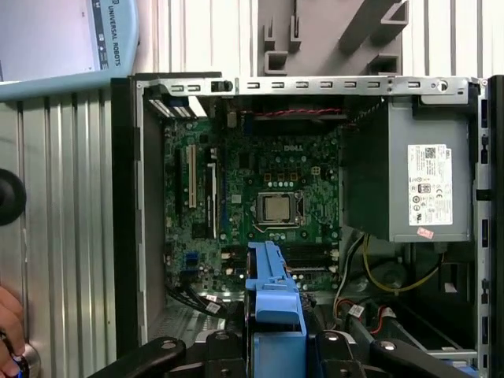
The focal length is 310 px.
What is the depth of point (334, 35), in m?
0.443
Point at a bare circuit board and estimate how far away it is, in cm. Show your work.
Position in the image: (240, 187)
Edge pixels: (165, 206), (338, 206)
Span in pixels = 338 - 165 = 173 px
Real span ≈ 24.2 cm
Distance from the camera = focal length · real span / span in pixels = 310 · 24.2 / 173 = 43.4 cm
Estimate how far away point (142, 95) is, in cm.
28.6
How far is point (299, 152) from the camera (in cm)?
43.7
